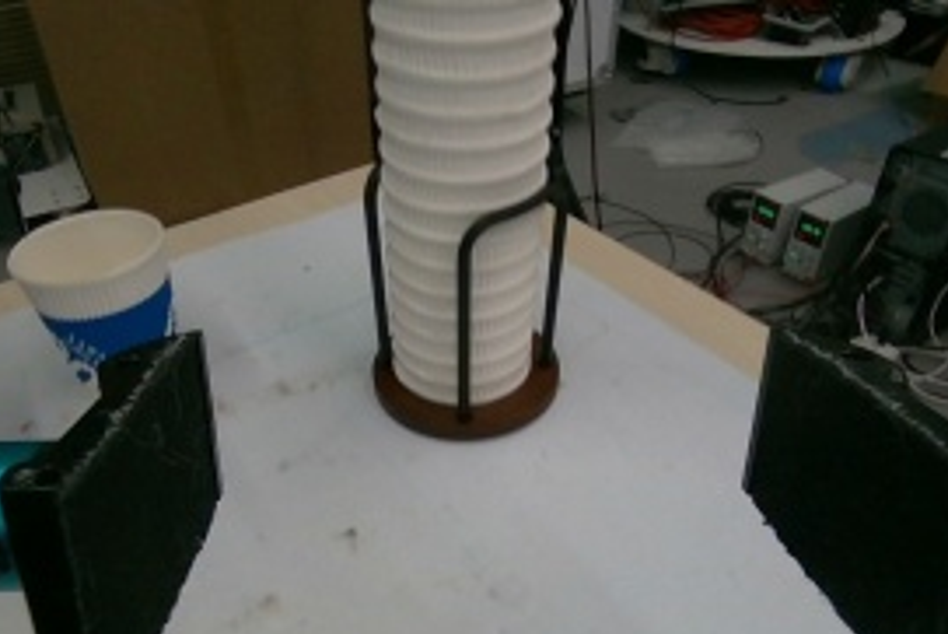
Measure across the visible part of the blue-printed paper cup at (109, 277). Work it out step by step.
Physical size ~ 7.0 cm
Opposite edges: (41, 315), (164, 248)
Apparent size = sqrt((164 - 41)**2 + (315 - 248)**2) = 140 px
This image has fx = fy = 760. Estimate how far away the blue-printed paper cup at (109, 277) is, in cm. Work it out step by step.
Depth = focal length * physical size / apparent size = 760 * 7.0 / 140 = 38.0 cm
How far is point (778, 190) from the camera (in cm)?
163.8
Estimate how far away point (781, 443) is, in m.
0.10
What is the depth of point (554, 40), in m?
0.31
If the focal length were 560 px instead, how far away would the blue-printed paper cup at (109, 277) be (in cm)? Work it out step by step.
Depth = focal length * physical size / apparent size = 560 * 7.0 / 140 = 28.0 cm
